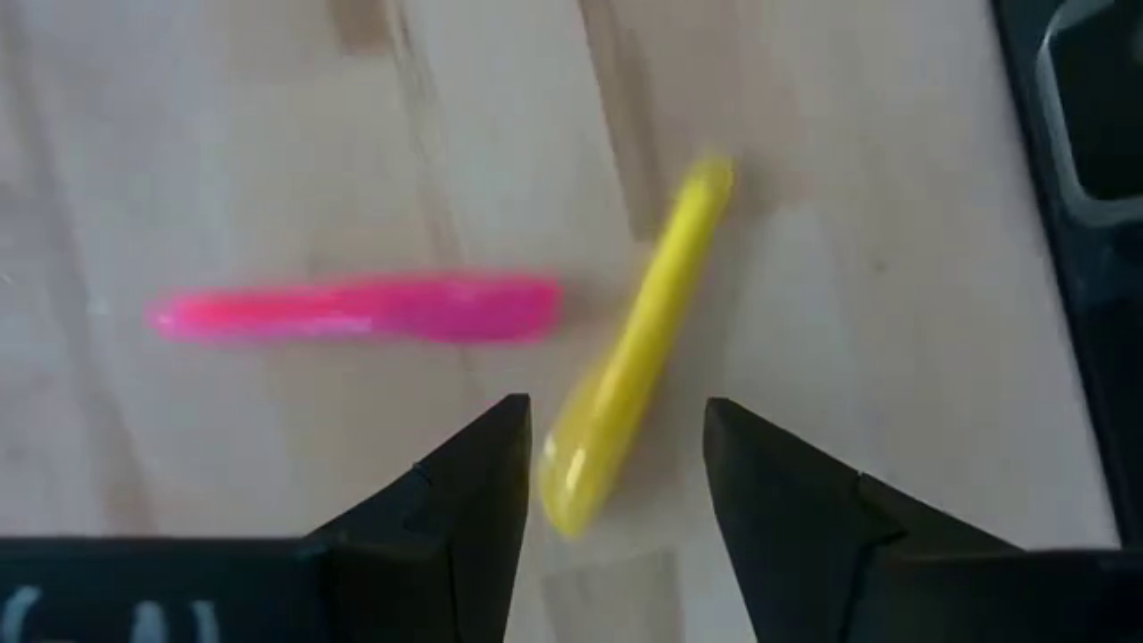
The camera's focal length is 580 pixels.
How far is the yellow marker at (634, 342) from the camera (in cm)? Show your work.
Physical size ≈ 9.1 cm
Opposite edges: (552, 524), (719, 156)
Size in the image = √((719 - 552)² + (524 - 156)²) = 404 px
Distance = focal length × physical size / size in the image = 580 × 9.1 / 404 = 13.1 cm
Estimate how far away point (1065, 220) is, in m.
0.129
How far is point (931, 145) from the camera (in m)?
0.133
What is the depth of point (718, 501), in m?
0.098
